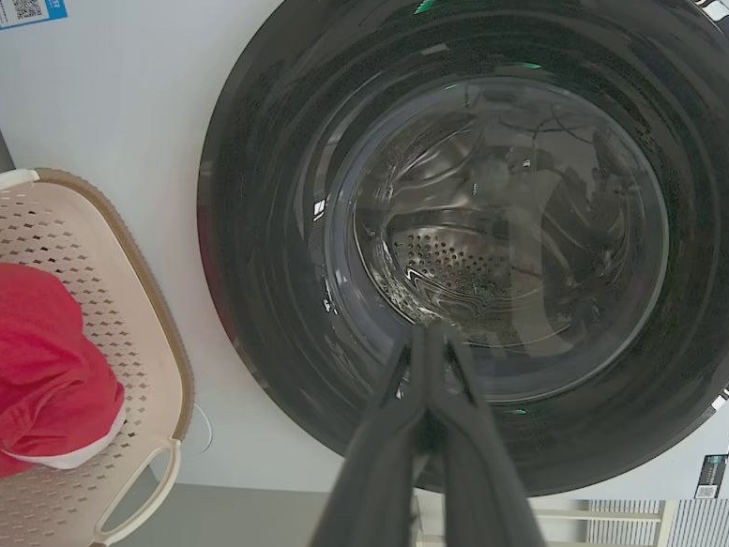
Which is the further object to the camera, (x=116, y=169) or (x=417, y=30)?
(x=116, y=169)

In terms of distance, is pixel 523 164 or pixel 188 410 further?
pixel 188 410

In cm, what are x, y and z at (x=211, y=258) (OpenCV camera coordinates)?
(-12.6, -1.3, 40.8)

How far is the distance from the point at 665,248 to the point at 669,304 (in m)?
0.047

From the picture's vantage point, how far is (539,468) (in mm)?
412

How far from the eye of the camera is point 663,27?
0.834 ft

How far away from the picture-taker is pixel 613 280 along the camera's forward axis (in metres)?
0.361

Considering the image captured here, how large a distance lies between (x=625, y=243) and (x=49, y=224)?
0.470m

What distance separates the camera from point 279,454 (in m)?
0.533

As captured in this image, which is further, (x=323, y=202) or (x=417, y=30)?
(x=323, y=202)

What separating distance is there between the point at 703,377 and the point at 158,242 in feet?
1.576

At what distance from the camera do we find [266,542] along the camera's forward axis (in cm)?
89.9

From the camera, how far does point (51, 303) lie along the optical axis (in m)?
0.350

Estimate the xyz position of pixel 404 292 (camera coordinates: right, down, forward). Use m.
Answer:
(0.038, 0.018, 0.434)

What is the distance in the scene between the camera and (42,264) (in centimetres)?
43.6

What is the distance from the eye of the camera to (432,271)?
0.421 metres

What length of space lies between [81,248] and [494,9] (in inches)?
15.04

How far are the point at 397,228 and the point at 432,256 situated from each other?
4.1cm

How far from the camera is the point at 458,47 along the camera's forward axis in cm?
30.2

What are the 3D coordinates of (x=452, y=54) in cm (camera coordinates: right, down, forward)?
(6.0, -15.1, 30.7)

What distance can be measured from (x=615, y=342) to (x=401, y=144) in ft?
0.815
